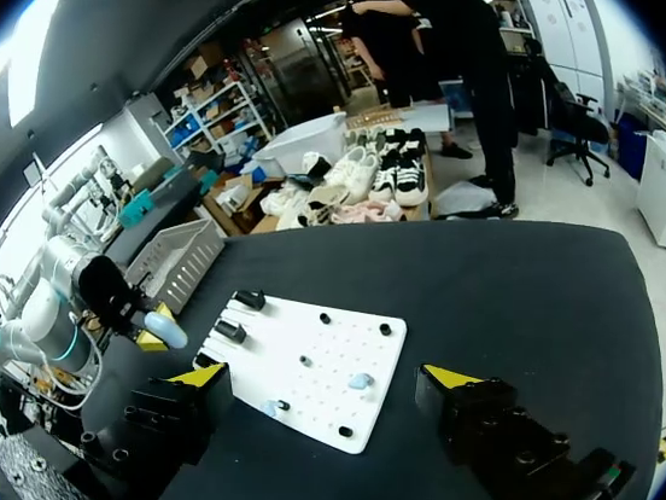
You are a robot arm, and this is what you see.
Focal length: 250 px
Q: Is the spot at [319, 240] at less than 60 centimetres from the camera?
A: Yes.
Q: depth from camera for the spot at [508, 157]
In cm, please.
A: 111.2 centimetres.
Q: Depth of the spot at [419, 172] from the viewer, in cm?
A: 83.5 centimetres.
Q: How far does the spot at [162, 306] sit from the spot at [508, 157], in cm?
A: 158.4 centimetres.
